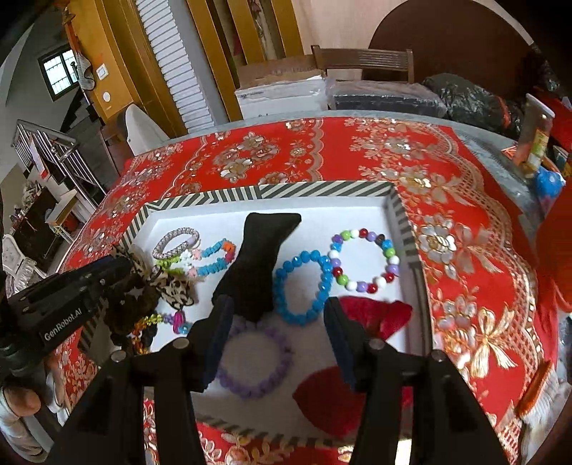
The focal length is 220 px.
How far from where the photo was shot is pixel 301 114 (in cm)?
47.0

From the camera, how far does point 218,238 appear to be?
248 millimetres

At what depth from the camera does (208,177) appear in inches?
13.68

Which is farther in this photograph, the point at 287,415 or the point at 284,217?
the point at 284,217

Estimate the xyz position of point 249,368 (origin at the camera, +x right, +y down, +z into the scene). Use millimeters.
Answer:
(-21, 99, 153)

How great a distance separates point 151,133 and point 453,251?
1.23 meters

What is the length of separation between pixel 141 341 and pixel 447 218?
355 mm

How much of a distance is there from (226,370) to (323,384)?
3.23 inches

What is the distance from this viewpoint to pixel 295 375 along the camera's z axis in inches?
5.66

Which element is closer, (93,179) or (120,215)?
(120,215)

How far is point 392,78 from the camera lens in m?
0.61

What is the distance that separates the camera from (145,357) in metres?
0.07

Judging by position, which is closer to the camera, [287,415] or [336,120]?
[287,415]

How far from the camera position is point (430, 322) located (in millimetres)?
111

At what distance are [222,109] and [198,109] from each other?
0.16 meters

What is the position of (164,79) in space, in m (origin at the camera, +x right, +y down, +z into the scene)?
(-0.576, -0.850, 0.774)

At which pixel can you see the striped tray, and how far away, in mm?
(322, 188), 221 mm

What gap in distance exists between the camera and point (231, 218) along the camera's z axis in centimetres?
26.3
